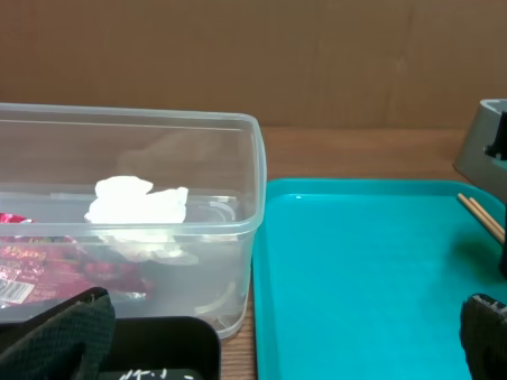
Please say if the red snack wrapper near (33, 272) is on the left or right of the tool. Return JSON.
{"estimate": "left"}
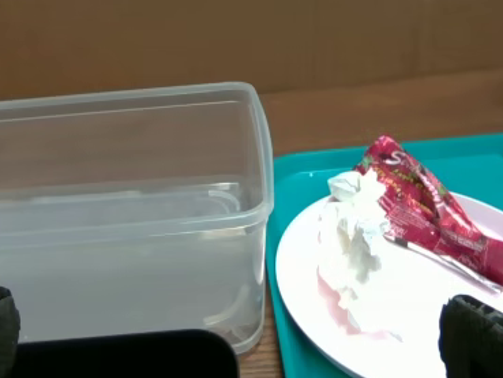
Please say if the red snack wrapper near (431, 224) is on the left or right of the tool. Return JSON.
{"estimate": "right"}
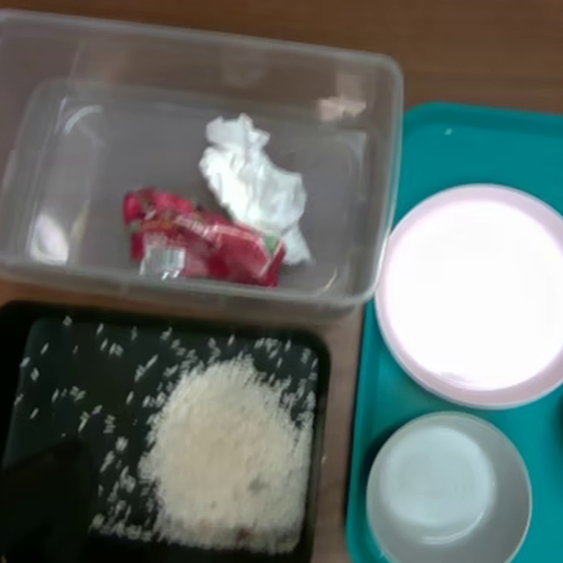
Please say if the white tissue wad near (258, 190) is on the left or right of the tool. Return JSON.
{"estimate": "left"}
